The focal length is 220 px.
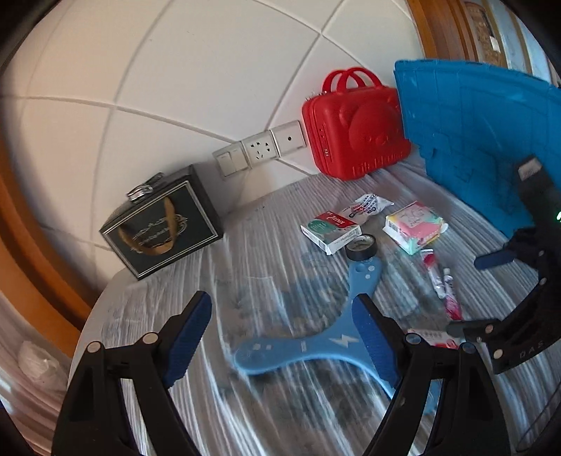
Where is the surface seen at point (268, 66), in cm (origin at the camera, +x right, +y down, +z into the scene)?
(-2.7, -43.5, 42.1)

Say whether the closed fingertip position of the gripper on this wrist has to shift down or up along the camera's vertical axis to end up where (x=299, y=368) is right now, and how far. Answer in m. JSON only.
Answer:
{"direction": "down", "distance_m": 0.127}

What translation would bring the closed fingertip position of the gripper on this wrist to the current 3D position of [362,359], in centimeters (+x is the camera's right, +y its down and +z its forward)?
(9.5, 10.5, 7.5)

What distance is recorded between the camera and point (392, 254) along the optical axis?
316mm

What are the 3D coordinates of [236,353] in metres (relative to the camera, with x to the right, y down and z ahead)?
(-0.060, 0.161, 0.265)

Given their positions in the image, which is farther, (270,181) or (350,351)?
(270,181)

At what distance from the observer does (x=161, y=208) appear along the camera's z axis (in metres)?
0.41

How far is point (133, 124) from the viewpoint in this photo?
38.5cm

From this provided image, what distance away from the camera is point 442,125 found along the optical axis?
0.28 m

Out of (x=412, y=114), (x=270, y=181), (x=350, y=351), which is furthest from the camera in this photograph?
(x=270, y=181)

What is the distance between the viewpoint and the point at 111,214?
46.8 centimetres

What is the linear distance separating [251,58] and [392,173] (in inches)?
18.80

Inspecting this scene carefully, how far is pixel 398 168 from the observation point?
1.688 ft

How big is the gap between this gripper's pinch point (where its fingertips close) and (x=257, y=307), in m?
0.21

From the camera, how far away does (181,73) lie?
36.4cm

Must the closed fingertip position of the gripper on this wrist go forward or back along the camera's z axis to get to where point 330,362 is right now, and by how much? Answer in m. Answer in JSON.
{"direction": "forward", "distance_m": 0.092}

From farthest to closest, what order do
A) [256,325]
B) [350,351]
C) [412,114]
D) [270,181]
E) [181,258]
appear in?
1. [270,181]
2. [181,258]
3. [412,114]
4. [256,325]
5. [350,351]

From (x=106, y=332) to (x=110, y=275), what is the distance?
257 mm

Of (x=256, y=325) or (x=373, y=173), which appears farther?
(x=373, y=173)

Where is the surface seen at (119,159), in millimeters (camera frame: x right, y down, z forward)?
(-411, -199, 412)

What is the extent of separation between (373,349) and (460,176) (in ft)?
1.40

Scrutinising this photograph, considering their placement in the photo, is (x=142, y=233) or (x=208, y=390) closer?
(x=208, y=390)

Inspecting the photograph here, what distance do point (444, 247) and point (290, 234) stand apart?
299 mm

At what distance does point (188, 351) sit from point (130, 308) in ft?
1.53

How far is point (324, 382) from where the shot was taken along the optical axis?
0.677ft

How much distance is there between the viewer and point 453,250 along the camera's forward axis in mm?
272
